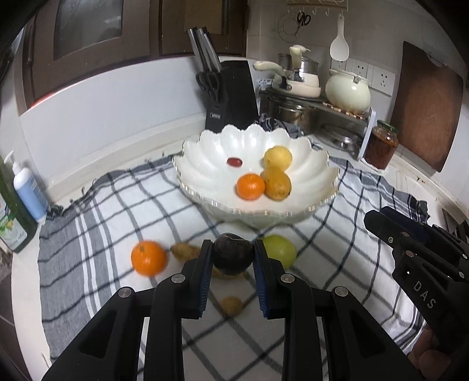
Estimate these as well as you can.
**Question:** Would the dark round fruit at pixel (233, 253) lead if the knife block at pixel (236, 109) and the dark round fruit at pixel (233, 253) got reeled in toward the camera together?
**Answer:** Yes

**Question:** Suppose someone insists the knife block at pixel (236, 109) is not farther from the camera than the dark round fruit at pixel (233, 253). Are they wrong or right?
**Answer:** Wrong

